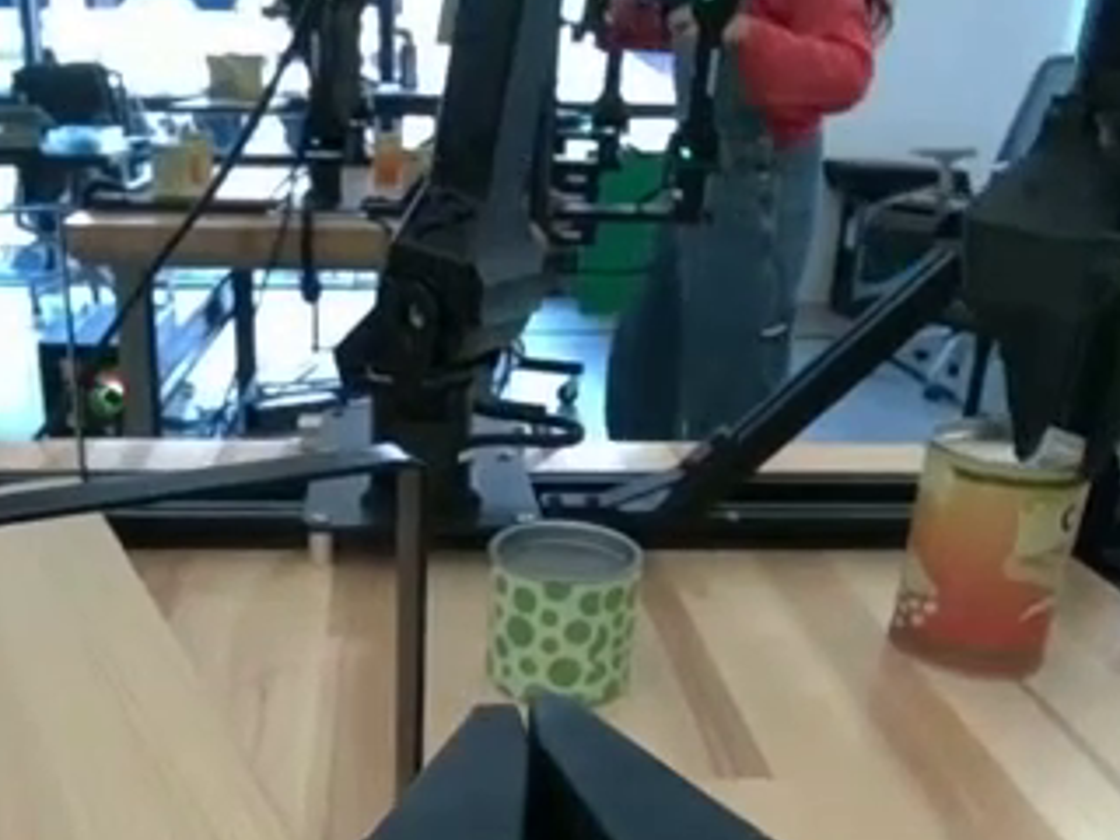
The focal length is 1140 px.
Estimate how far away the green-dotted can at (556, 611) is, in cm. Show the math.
Physical size ≈ 5.8 cm
Opposite edges: (492, 608), (635, 615)
Size in pixels = √((635 - 492)² + (615 - 608)²) = 143 px
Distance = focal length × physical size / size in pixels = 1140 × 5.8 / 143 = 46.2 cm
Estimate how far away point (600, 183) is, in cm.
246.4
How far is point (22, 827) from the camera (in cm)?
31.9
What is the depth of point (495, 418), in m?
0.660
